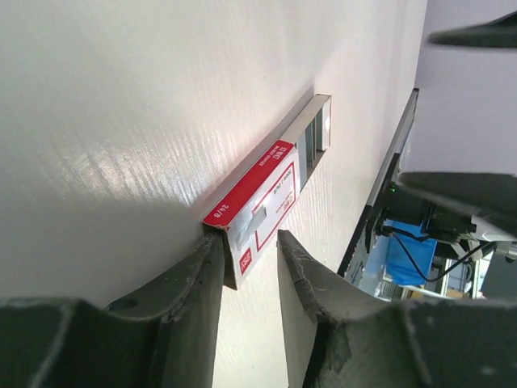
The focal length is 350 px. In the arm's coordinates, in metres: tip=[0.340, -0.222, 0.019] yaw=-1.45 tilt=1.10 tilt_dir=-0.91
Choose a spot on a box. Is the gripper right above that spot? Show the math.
Box: at (249, 214)
Going straight down, the gripper lands at: (242, 235)
Offset right in the picture: about 0.006 m
Offset up in the picture: about 0.007 m
Picture right, in the arm's axes = (cos(yaw), sin(yaw)) = (cos(-1.45), sin(-1.45)) = (0.121, -0.993)
Picture up, in the arm's axes = (-sin(yaw), cos(yaw)) = (0.993, 0.121)
Move = offset right * picture right + offset up * picture up = 0.006 * (0.121, -0.993) + 0.007 * (0.993, 0.121) = (0.008, -0.005) m
Target = tip + move = (0.340, -0.222) + (0.008, -0.005) = (0.348, -0.227) m
Distance to move = sqrt(0.008^2 + (-0.005)^2) = 0.009 m
Lined up (within 0.02 m)? 0.009 < 0.02, so yes
